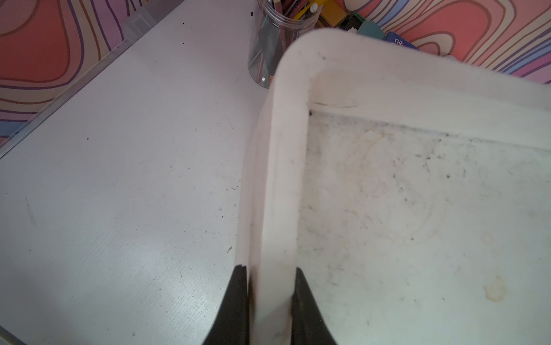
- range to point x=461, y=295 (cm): 11.7
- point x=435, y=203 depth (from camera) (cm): 12.0
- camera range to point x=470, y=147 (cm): 13.1
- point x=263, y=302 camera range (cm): 6.8
